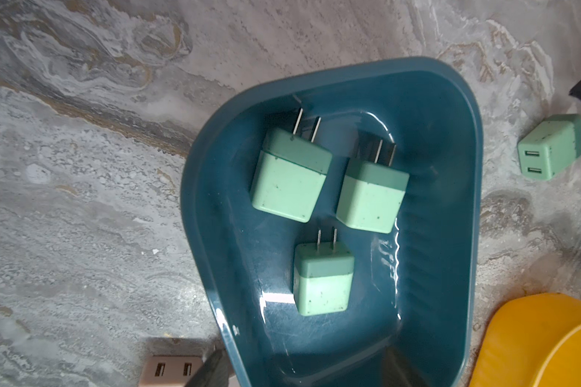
Operator: Left or right of the claw is the green plug @ <324, 262>?
Robot: right
Operator: how far in front of the tool tip is the blue tray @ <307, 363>, along the approach
Give it in cm. A rough figure will do. Leave out the unit.
Robot: 8
Operator: I need to point straight at the blue tray. How much left/right, how much up/down (cm)? A rough figure will do.
Robot: right: 0, down: 12
Operator: how far forward must the claw go to be level with the green plug @ <324, 262>
Give it in cm. A rough figure will do. Leave out the unit.
Robot: 8
